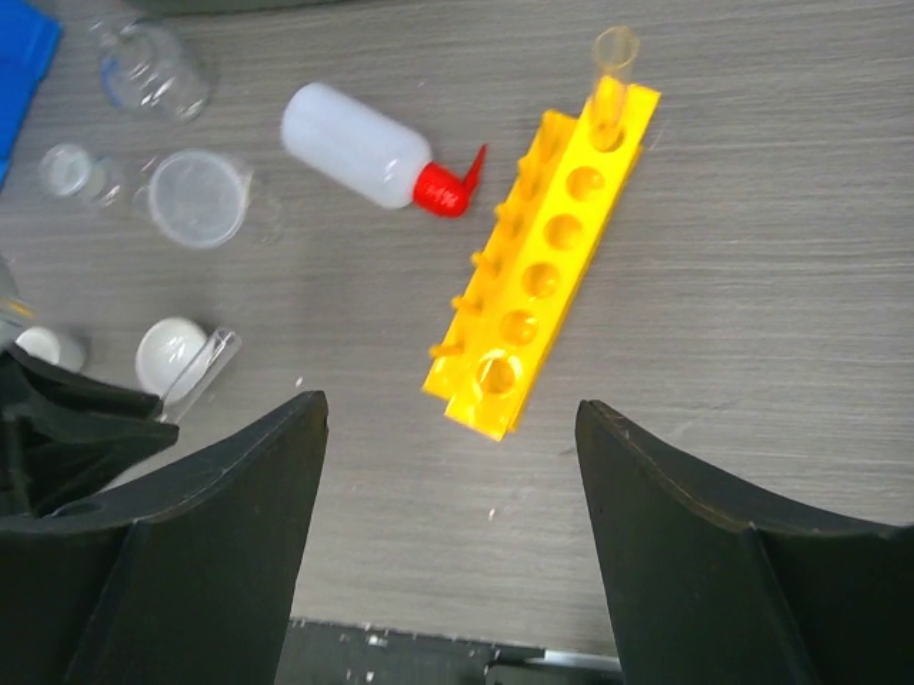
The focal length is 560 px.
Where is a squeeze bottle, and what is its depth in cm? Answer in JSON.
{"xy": [369, 153], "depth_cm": 40.0}
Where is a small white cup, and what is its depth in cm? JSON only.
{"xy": [54, 348], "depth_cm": 45.6}
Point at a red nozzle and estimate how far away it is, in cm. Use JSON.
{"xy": [443, 193], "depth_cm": 39.8}
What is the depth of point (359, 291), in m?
0.451
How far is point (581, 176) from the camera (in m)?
0.338
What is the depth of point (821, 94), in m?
0.398
